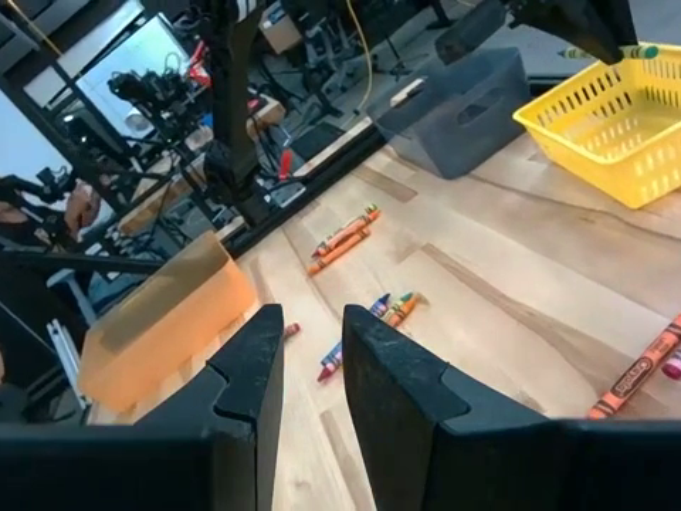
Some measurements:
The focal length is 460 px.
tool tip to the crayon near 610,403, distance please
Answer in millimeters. The fingertips are 224 mm from the crayon near 610,403.
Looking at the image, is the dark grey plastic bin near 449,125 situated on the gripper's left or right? Easy: right.
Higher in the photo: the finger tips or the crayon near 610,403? The finger tips are higher in the photo.
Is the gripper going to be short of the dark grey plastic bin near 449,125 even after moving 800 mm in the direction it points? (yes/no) No.
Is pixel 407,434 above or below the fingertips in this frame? In the frame, pixel 407,434 is below the fingertips.
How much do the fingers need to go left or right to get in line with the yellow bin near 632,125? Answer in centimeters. 30 cm to the right, more or less.
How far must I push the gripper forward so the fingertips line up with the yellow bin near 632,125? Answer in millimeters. Around 320 mm to go.
